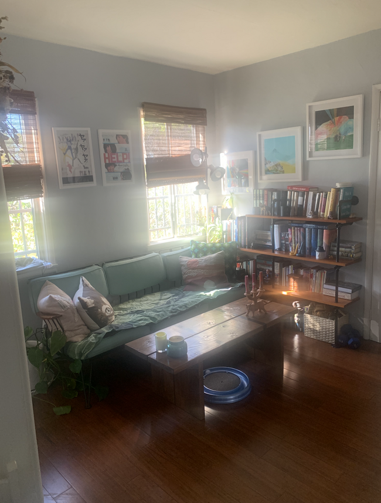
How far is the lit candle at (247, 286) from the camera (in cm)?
320.5
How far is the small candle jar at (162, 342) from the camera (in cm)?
272.1
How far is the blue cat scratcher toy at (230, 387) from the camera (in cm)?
317.0
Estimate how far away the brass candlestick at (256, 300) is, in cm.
323.6
